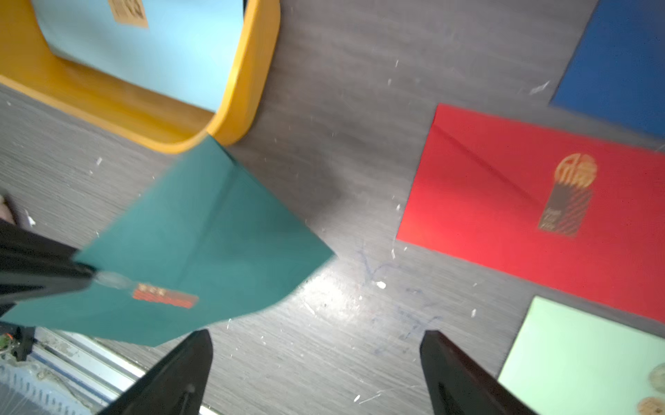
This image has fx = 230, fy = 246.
1. In pixel coordinates, is x of the light blue envelope at pixel (161,53) minus x of the red envelope at pixel (521,215) negative or positive? Return JSON.
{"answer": "negative"}
2. In this photo, which way should my eyes move to go from the red envelope at pixel (521,215) to the light blue envelope at pixel (161,53), right or left? Return JSON.
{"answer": "left"}
